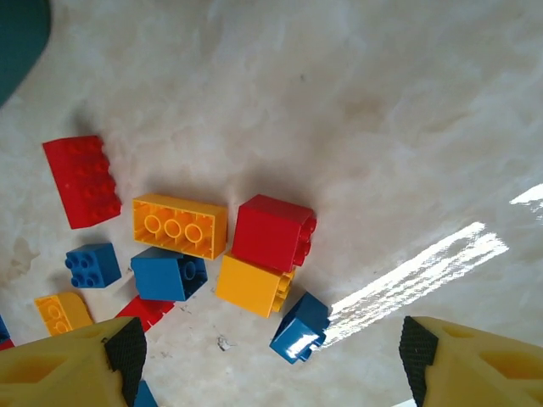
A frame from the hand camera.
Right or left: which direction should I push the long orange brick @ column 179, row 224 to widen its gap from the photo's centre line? Left
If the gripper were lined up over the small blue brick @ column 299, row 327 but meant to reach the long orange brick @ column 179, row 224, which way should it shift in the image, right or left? Left
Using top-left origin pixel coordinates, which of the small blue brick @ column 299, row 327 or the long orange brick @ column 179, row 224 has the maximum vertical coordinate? The small blue brick
